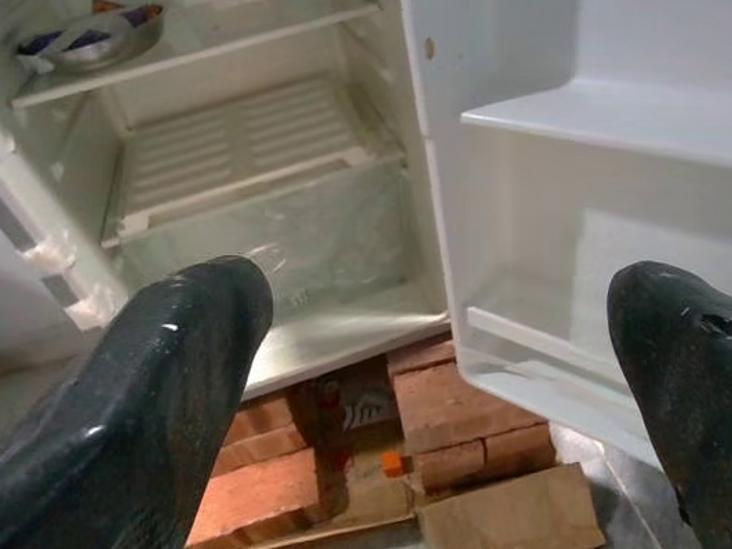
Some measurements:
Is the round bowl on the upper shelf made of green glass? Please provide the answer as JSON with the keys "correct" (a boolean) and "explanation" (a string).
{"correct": false, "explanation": "The round bowl on the upper shelf is not green glass; it is silver-coloured and looks metallic."}
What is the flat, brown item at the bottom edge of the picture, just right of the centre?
A piece of cardboard
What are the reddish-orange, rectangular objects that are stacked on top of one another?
Bricks
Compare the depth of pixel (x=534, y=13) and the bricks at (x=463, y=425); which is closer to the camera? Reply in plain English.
Looks like pixel (x=534, y=13).
